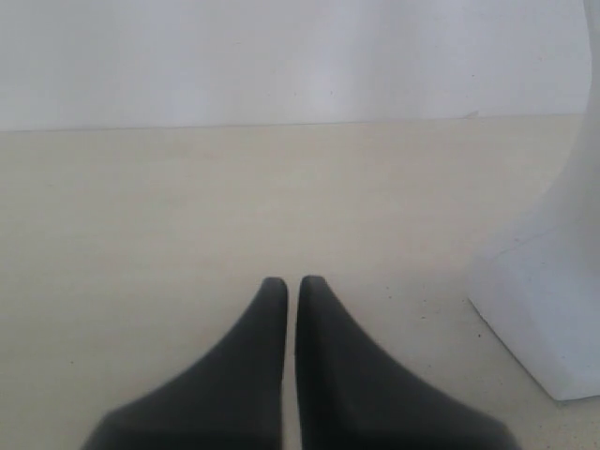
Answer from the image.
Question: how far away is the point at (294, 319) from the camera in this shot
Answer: 112 mm

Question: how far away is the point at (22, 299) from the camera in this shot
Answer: 297 mm

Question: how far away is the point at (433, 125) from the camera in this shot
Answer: 527 mm

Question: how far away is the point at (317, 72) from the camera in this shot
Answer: 502 mm

